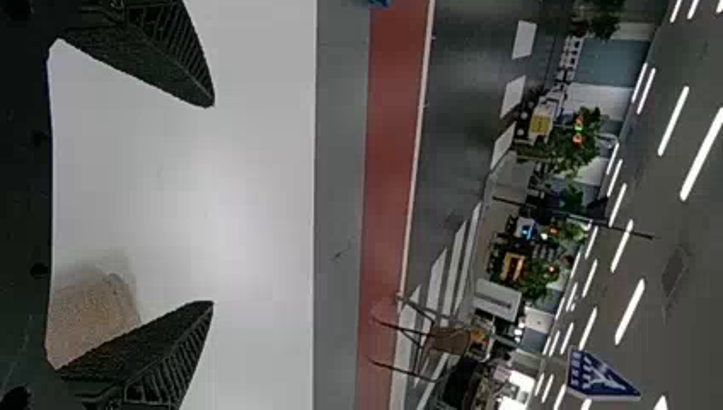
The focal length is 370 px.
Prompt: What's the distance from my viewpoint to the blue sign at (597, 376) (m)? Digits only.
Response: 2.792

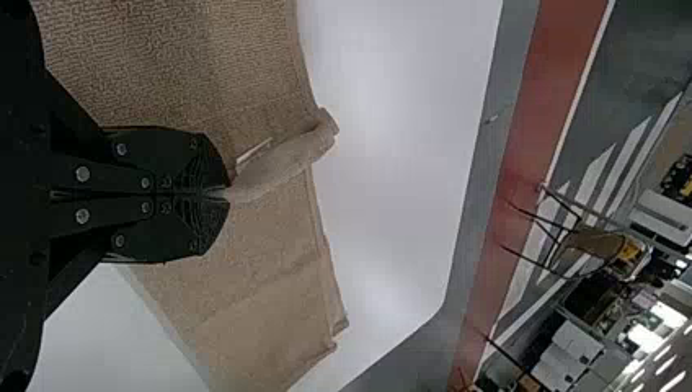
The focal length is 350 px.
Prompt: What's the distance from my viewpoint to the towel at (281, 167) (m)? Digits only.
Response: 0.270

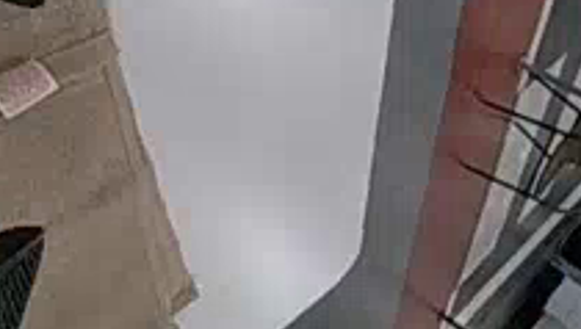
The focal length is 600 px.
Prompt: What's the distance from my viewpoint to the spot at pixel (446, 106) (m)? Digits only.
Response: 3.015

